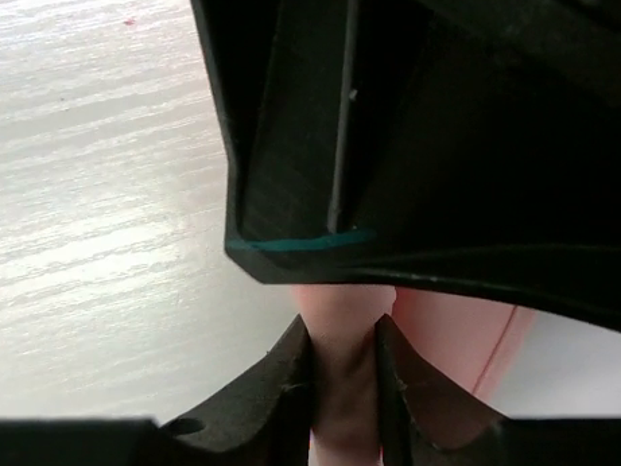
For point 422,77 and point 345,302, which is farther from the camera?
point 345,302

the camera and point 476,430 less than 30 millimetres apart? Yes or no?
No

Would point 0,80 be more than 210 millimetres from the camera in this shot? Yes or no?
No

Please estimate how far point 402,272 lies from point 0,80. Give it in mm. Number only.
113

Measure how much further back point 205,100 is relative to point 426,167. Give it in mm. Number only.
68

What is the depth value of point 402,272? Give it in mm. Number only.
80

